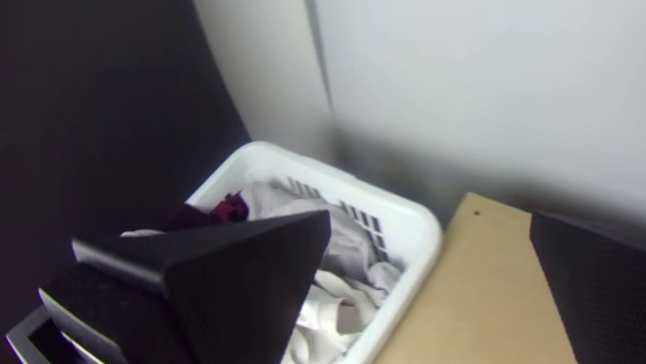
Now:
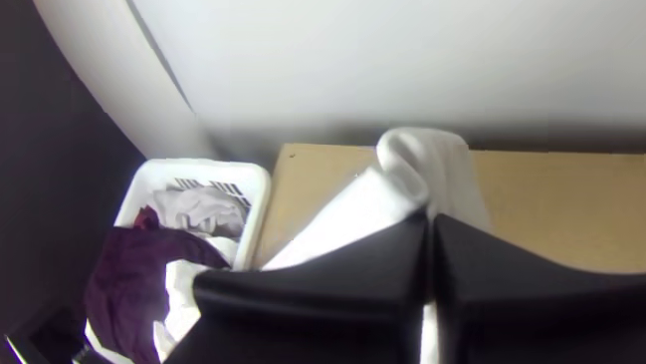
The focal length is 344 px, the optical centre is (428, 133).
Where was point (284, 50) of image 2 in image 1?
[495, 76]
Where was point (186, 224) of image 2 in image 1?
hidden
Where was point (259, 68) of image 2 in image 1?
[448, 85]
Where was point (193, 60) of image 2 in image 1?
[358, 46]
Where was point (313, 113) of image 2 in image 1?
[490, 159]
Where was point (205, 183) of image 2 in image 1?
[331, 200]
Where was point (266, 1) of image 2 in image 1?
[501, 7]
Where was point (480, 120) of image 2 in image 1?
out of view
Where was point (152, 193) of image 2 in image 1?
[251, 184]
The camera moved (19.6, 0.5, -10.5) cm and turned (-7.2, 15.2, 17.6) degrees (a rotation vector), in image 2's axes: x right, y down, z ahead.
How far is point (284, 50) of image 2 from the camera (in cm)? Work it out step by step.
Same point in image 1: (495, 76)
Lens distortion: too large to triangulate
Depth ≈ 57.8 cm
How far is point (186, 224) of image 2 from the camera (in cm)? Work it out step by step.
Same point in image 1: hidden, so can't triangulate
Depth ≈ 56.1 cm
